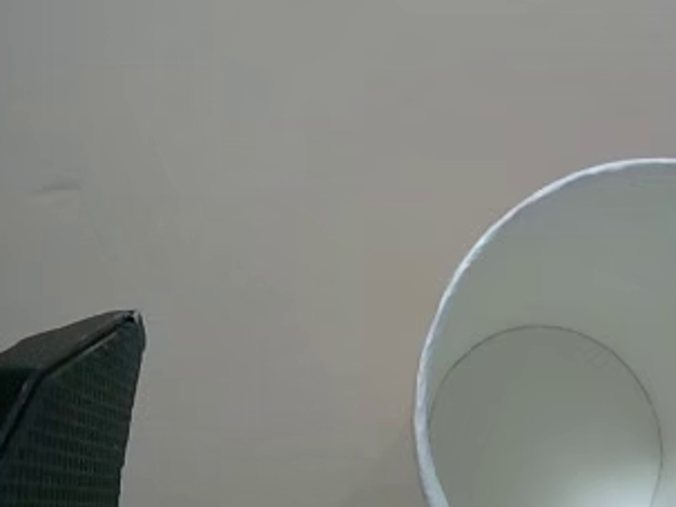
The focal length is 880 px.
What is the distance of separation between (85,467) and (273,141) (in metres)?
0.14

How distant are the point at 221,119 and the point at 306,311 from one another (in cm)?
5.3

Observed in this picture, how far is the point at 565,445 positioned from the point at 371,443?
44 millimetres

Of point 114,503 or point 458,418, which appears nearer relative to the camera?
point 114,503

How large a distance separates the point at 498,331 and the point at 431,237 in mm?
28

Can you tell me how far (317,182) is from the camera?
216 millimetres

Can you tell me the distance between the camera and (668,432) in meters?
0.19

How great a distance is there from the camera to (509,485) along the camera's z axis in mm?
197

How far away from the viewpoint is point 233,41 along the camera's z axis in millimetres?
225

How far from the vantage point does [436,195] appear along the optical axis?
0.22 m

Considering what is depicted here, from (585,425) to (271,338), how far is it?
7.5 cm

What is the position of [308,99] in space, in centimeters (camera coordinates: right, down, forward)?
(-0.7, -3.9, 22.2)

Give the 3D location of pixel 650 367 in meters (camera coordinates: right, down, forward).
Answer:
(0.064, 0.023, 0.180)

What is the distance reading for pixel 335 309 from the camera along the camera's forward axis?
0.682ft

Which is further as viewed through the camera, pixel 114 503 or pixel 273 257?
pixel 273 257

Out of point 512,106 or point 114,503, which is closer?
point 114,503

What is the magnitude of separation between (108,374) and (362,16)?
15.8 cm

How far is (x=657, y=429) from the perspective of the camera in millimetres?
197

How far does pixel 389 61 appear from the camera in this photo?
0.23 m

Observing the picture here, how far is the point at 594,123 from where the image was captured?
22.4cm

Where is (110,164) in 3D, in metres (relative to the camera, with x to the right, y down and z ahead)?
(-0.056, -0.022, 0.216)
